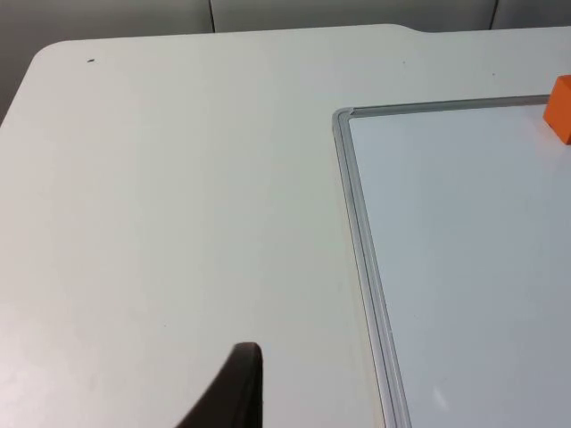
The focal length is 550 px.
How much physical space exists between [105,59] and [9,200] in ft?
0.852

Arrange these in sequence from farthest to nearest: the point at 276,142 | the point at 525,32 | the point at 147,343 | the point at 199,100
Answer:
the point at 525,32 → the point at 199,100 → the point at 276,142 → the point at 147,343

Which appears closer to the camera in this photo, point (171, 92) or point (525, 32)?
point (171, 92)

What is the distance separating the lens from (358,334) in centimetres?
42.3

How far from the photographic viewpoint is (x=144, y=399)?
0.388 m

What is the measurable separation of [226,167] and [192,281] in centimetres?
14.5

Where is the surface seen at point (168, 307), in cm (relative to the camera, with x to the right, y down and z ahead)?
(-9.7, 6.7, 44.0)

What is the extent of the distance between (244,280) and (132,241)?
111 millimetres

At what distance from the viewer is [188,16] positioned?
0.792 metres

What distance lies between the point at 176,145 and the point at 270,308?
0.758 feet

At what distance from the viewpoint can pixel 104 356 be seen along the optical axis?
16.17 inches

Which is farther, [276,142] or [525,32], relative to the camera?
[525,32]

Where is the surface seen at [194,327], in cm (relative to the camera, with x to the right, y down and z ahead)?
(-7.3, 8.1, 42.7)

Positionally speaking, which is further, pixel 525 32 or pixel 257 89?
pixel 525 32

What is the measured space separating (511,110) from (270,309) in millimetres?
362

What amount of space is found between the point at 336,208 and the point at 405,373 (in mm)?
172

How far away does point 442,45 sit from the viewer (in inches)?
27.94

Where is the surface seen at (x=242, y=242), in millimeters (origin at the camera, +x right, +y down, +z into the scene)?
(-42, 16, 489)

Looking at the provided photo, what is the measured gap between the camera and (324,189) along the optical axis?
531 mm

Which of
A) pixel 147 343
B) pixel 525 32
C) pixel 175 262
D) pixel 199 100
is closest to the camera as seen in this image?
pixel 147 343

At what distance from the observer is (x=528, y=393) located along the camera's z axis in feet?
1.273

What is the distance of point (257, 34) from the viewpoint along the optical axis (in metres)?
0.740

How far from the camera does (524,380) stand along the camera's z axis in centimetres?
39.5
